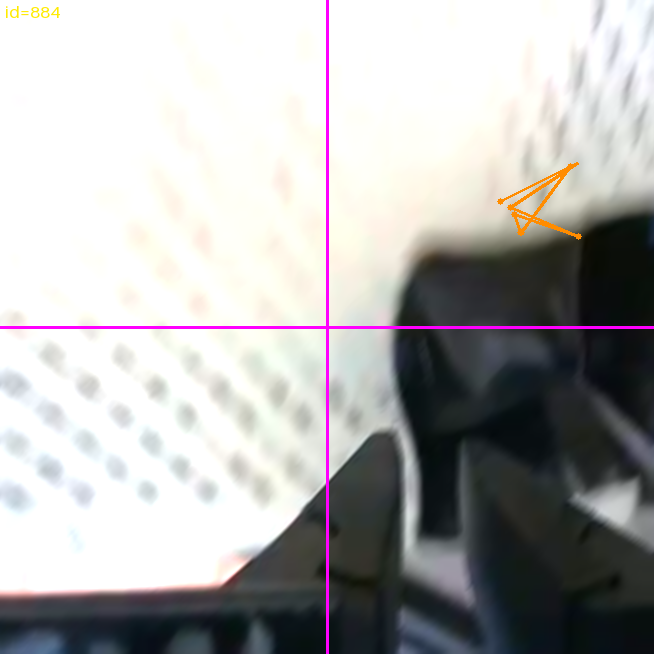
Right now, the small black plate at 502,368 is 0.05 m from the gripper tips.
